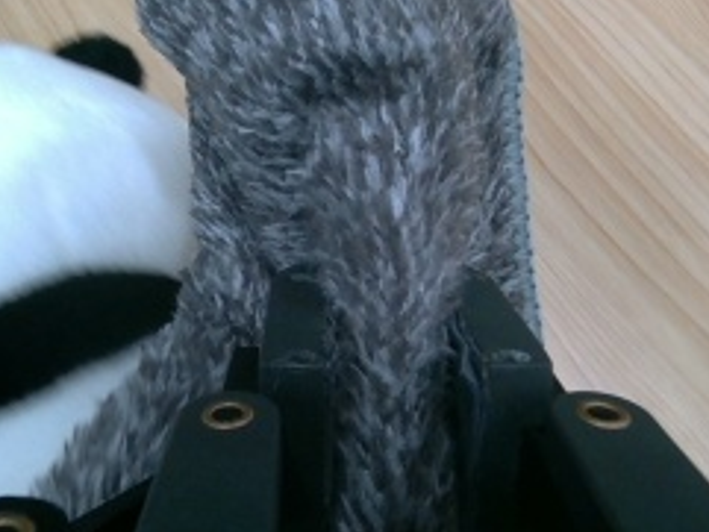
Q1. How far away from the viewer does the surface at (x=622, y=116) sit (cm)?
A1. 26.1 cm.

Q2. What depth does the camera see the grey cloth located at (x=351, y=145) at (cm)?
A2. 8.9 cm.

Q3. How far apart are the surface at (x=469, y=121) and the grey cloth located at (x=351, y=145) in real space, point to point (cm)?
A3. 1.9 cm.

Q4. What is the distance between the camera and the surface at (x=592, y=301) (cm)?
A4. 24.0 cm.

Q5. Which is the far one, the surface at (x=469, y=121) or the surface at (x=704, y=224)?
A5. The surface at (x=704, y=224).

